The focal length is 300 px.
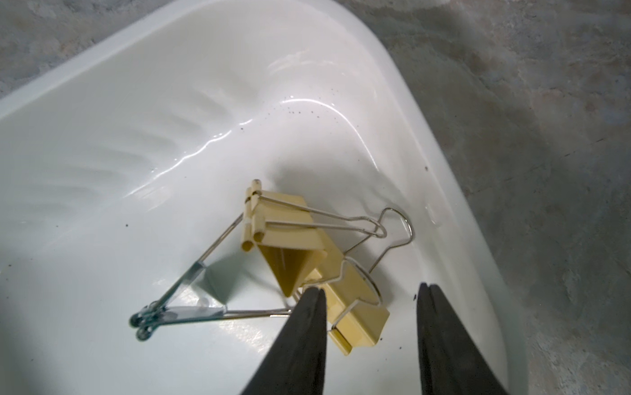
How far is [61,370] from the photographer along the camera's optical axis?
17.5 cm

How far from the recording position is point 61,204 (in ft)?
0.56

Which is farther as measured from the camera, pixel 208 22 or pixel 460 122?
pixel 460 122

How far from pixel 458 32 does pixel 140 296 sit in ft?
0.66

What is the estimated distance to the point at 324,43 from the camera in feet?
0.36

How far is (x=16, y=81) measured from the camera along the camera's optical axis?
187 millimetres

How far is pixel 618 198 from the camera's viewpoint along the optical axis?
12.2cm

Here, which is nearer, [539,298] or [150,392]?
[539,298]

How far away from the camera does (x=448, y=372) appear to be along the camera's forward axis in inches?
2.42

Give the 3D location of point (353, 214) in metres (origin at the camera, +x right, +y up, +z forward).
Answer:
(0.020, -0.007, 0.146)

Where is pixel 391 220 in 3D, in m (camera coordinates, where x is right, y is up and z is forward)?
(0.037, -0.010, 0.141)

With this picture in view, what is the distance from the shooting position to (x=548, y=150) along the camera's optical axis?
0.423ft

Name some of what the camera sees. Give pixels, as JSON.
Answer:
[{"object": "yellow clip", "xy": [359, 307]}]

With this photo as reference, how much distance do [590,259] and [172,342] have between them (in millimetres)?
203

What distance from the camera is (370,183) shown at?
0.472 feet

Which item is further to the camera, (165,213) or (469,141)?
(165,213)

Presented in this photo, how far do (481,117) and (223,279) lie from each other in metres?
0.15

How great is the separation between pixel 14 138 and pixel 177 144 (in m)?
0.05
